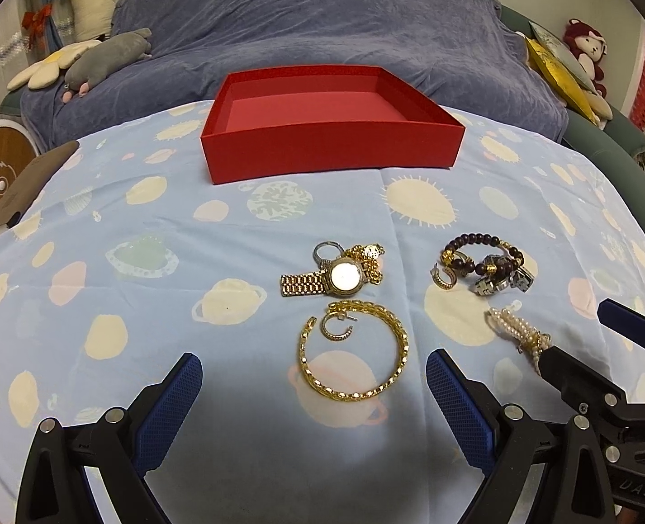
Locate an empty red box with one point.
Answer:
(333, 148)

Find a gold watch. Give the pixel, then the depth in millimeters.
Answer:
(342, 278), 161 millimeters

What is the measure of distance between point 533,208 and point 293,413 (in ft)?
0.995

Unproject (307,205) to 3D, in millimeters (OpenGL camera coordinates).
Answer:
(-11, 44, -213)

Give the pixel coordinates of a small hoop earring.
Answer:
(336, 328)

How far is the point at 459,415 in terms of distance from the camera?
76mm

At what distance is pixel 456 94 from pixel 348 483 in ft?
3.274

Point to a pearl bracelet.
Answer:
(514, 327)

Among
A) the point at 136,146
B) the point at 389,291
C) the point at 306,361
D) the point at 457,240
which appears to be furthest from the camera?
the point at 136,146

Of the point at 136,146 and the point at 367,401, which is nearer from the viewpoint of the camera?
the point at 367,401

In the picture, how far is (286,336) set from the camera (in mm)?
146

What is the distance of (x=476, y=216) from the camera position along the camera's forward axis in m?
0.221

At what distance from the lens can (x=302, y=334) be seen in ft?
0.481

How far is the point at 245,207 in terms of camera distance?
0.211 metres

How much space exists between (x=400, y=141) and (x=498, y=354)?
190 mm

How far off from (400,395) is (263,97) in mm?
423

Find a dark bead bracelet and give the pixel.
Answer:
[473, 241]

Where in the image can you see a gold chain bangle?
[398,336]

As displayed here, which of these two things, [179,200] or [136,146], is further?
[136,146]

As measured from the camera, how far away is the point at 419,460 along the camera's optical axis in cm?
10.6

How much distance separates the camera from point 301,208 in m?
0.212

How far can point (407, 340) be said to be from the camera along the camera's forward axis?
148 mm

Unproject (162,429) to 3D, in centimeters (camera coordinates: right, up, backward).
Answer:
(-5.1, -5.3, -6.7)
